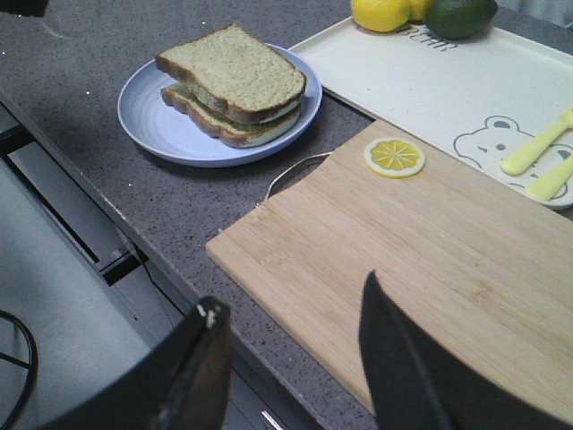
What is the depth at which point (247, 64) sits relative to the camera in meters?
0.479

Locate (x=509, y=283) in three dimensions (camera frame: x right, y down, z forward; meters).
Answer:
(0.172, 0.060, 0.337)

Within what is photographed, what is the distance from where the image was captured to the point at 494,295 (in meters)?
0.331

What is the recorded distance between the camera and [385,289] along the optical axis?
0.336m

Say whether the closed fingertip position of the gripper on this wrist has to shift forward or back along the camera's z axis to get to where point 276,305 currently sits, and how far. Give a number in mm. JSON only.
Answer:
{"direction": "forward", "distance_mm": 212}

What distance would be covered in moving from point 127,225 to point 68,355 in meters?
1.034

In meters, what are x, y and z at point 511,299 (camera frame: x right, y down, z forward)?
(0.168, 0.070, 0.329)

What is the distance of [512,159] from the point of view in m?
0.438

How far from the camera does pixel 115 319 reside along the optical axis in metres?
1.312

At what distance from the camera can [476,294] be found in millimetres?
332

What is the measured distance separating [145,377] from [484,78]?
0.571 m

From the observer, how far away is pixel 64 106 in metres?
0.532

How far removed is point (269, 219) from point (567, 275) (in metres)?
0.238

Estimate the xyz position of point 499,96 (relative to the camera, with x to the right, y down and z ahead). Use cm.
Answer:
(25.1, -12.6, 51.9)

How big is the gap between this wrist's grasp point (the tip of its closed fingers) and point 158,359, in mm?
43

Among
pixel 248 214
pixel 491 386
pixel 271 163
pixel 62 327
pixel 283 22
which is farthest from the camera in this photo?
pixel 62 327

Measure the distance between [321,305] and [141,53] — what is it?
45.8 cm

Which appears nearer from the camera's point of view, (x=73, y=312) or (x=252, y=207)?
(x=252, y=207)

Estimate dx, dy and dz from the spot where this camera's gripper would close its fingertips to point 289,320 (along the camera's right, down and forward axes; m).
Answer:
(0.001, 0.052, 0.205)

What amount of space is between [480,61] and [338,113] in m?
0.211

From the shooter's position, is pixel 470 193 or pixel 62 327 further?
pixel 62 327

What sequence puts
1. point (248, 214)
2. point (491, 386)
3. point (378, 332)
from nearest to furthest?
point (491, 386) < point (378, 332) < point (248, 214)

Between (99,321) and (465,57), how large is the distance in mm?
1197

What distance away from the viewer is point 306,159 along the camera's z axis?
450mm

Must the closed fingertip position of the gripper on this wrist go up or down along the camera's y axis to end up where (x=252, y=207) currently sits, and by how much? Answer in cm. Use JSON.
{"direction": "up", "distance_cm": 2.9}

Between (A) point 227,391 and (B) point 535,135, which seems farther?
(B) point 535,135

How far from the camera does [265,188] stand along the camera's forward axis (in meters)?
0.434
